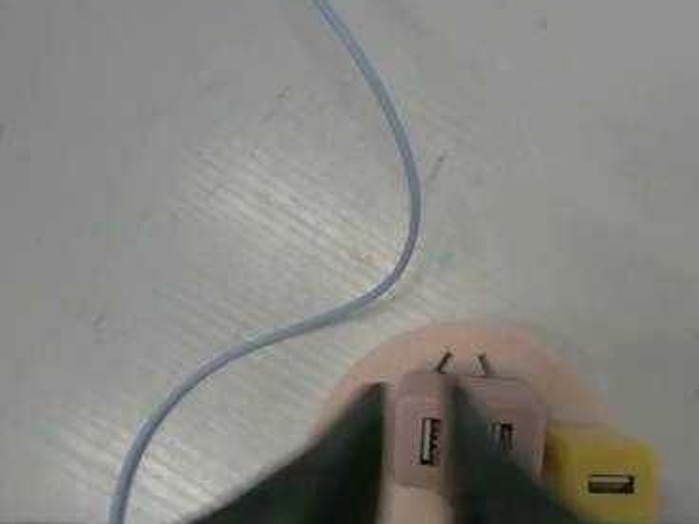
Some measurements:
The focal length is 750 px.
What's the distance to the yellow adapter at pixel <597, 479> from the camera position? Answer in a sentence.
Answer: The yellow adapter at pixel <597, 479> sits 18.1 cm from the camera.
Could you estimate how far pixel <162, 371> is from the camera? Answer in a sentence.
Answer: Measured from the camera, pixel <162, 371> is 27.9 cm away.
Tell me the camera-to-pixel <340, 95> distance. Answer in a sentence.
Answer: In camera coordinates, pixel <340, 95> has a depth of 28.6 cm.
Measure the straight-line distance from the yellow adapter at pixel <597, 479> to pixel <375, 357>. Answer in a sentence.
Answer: The vector from the yellow adapter at pixel <597, 479> to pixel <375, 357> has a length of 10.5 cm.
